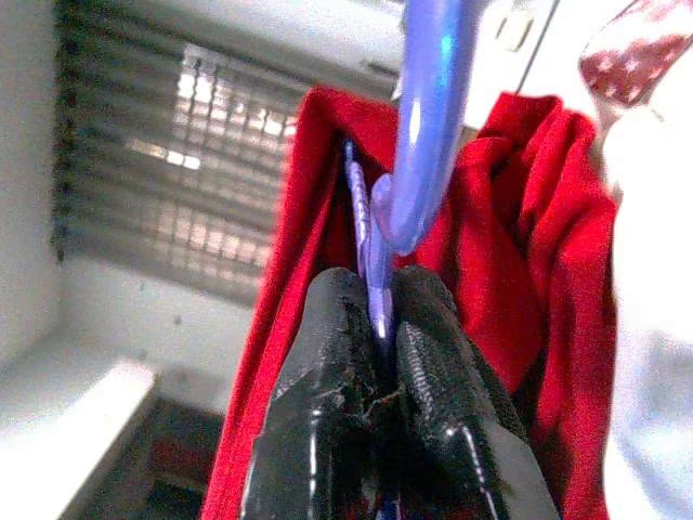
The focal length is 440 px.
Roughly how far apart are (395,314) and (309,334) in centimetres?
1.6

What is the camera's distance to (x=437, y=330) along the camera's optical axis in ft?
0.224

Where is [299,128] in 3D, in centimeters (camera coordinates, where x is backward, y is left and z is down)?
(-14.1, 1.5, -4.2)

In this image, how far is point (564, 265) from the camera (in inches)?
5.71

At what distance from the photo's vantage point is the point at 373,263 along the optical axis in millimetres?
73

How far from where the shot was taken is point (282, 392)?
62 mm

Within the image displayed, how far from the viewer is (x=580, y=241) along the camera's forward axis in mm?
146

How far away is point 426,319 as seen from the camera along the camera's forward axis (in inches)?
2.78

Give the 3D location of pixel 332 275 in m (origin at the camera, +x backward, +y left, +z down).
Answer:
(-0.084, 0.003, 0.004)

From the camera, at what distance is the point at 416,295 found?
0.076 m

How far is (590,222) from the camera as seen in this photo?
14.8cm

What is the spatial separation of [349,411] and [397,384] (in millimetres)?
15

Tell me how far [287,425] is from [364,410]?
10 mm

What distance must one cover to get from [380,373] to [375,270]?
1.7cm

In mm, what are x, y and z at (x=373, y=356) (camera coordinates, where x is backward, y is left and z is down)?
(-68, -4, 15)

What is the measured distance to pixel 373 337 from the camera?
0.236 ft
